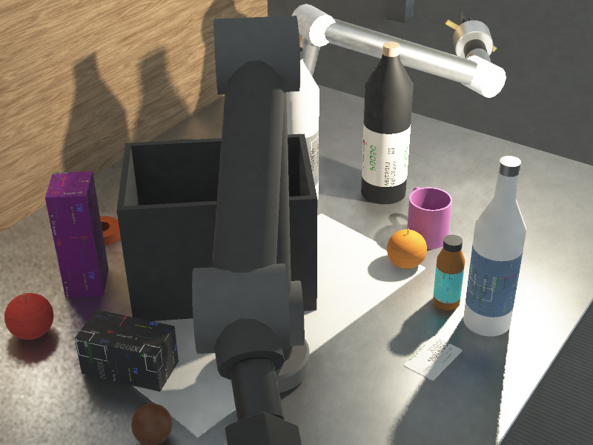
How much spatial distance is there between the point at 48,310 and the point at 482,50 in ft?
3.388

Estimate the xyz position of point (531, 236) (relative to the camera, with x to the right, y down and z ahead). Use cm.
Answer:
(43.0, 2.6, 165.0)

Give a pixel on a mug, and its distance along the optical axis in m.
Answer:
(430, 219), 1.586 m

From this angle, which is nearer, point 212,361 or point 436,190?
point 212,361

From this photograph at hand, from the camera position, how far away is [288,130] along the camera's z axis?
1634 mm

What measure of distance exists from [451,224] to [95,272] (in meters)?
0.658

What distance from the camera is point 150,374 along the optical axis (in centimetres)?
131.9

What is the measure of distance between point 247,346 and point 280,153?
25.1 cm

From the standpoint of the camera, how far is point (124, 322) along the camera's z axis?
1353 millimetres

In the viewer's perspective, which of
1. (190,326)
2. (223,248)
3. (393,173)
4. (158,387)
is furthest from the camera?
(393,173)

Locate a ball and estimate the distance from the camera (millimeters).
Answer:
(151,424), 1222 millimeters

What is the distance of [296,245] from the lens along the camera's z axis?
4.608 feet

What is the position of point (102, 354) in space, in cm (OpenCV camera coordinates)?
(-28.5, 19.4, 132.7)

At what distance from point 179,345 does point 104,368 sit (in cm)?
12.8

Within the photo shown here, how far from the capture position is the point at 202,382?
1351 mm

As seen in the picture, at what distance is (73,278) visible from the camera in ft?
4.913

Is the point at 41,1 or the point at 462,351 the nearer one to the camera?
the point at 462,351

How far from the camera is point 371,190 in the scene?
173.4 centimetres

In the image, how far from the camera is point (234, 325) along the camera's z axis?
0.952 m
